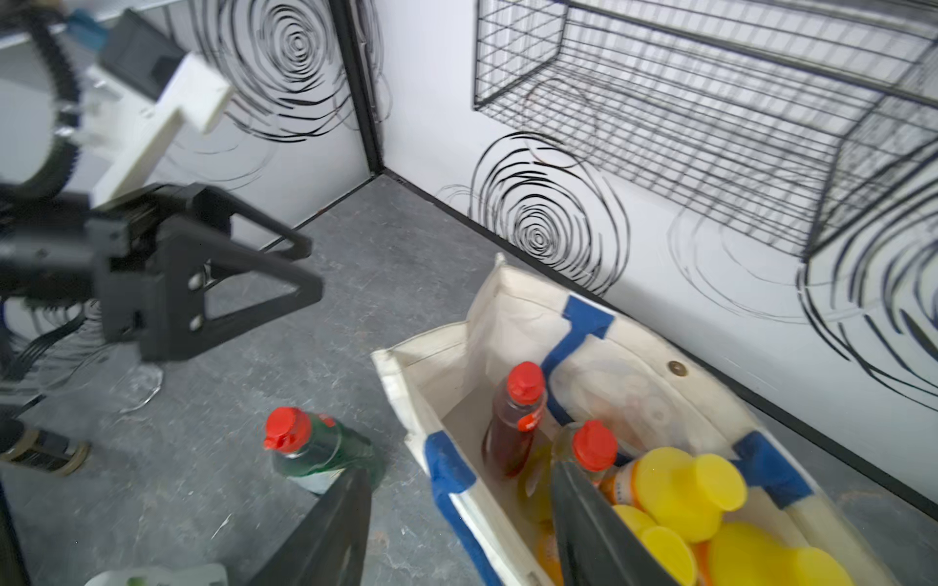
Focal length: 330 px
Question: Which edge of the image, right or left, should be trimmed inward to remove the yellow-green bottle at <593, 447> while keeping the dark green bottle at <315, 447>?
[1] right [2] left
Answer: [1] right

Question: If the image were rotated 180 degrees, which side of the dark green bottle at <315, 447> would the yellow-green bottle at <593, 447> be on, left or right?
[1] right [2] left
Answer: [2] left

